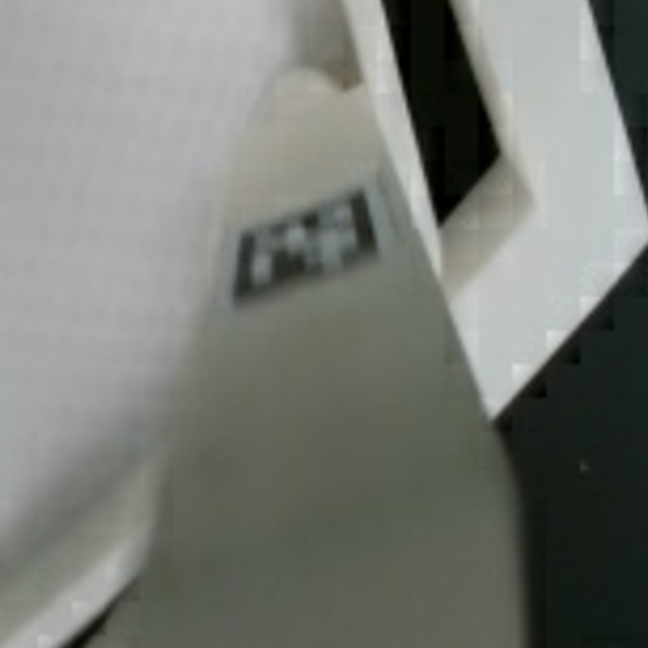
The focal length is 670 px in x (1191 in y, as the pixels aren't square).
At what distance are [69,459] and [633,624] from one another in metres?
0.17

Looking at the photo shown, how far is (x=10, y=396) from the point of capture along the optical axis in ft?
0.58

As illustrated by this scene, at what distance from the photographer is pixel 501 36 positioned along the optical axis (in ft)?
0.47

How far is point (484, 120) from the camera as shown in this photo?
0.568 feet

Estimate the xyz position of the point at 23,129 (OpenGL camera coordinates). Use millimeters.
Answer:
(-74, 27, -166)

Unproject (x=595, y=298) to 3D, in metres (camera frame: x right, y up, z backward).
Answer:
(0.063, 0.003, -0.157)

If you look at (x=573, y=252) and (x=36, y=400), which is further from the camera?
(x=36, y=400)

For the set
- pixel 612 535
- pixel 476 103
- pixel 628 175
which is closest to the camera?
pixel 628 175

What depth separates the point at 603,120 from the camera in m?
0.15

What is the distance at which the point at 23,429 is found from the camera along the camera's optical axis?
17.9cm

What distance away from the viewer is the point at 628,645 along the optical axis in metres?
0.21

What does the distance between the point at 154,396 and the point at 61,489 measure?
0.03 m

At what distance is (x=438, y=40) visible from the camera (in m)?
0.17

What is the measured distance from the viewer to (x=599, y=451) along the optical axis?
0.642 feet

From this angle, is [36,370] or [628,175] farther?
[36,370]

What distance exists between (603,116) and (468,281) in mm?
35

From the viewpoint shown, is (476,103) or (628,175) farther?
(476,103)

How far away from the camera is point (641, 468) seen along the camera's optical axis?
0.20 m

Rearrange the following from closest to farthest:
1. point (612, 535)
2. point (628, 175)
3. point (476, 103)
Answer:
point (628, 175) < point (476, 103) < point (612, 535)

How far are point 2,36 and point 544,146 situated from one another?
0.13 meters

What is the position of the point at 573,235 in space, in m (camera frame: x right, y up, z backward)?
(0.057, 0.011, -0.154)

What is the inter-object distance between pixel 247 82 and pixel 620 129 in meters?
0.09
